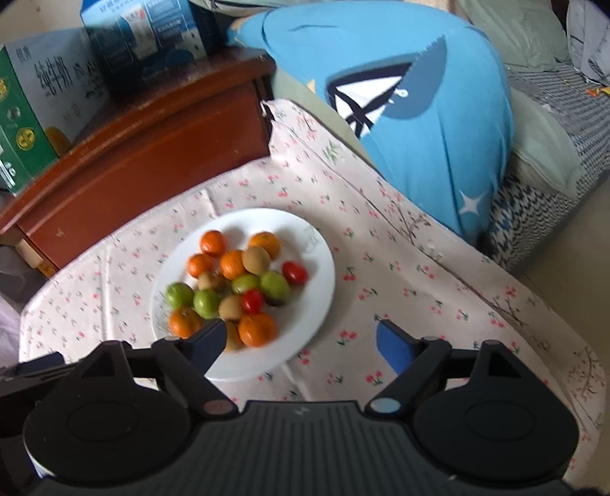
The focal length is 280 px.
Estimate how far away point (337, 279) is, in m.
0.279
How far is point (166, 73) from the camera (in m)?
0.402
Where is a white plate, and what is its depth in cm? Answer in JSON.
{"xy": [299, 319], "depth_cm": 25.1}
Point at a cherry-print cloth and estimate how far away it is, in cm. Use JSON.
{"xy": [403, 269], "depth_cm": 26.6}
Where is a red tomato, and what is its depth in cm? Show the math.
Position in the image: (293, 271)
Edges: (287, 261), (302, 284)
Size in pixels = √((302 − 287)² + (284 − 261)²) = 27 px
True size ≈ 2.6 cm
Depth = focal length × true size ÷ size in pixels = 280 × 2.6 ÷ 27 = 27.0 cm
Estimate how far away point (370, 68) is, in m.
0.167
